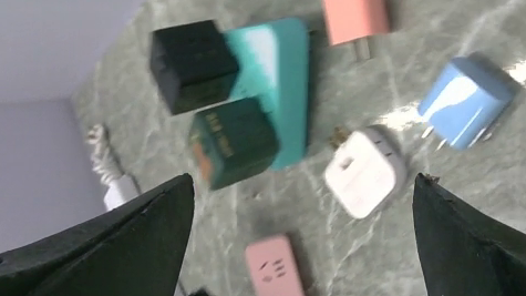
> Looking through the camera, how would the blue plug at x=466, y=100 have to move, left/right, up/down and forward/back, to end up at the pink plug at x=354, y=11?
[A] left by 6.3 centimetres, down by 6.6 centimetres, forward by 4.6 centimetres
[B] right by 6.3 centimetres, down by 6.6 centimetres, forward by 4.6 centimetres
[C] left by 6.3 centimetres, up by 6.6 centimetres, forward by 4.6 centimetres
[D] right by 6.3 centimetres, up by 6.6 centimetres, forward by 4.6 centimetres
C
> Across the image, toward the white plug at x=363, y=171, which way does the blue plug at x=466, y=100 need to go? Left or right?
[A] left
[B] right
A
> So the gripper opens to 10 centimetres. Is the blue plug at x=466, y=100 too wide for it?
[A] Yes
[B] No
B
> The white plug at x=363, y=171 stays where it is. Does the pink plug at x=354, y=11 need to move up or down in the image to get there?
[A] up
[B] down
B
